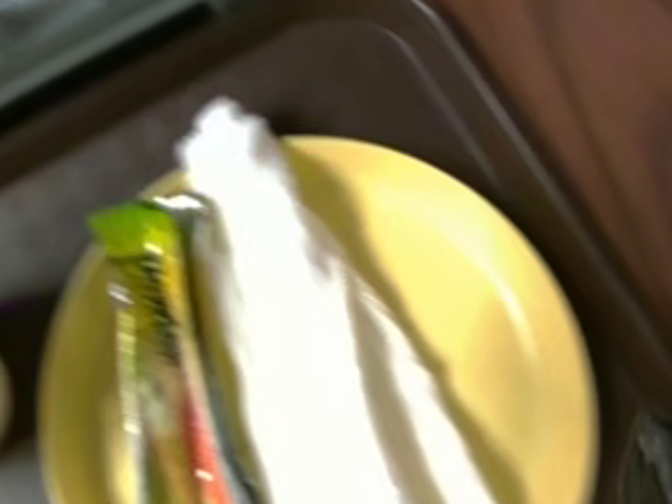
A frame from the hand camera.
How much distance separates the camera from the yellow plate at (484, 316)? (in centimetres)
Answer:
Close to 28.2cm.
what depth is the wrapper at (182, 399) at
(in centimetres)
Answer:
The camera is 25.7cm from the wrapper at (182, 399).
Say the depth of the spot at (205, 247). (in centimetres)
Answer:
That's 25.6cm.
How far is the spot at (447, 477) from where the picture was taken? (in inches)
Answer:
Roughly 10.3in from the viewpoint.
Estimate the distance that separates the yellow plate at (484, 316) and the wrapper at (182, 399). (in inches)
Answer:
About 4.4in.
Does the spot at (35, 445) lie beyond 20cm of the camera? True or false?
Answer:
True.
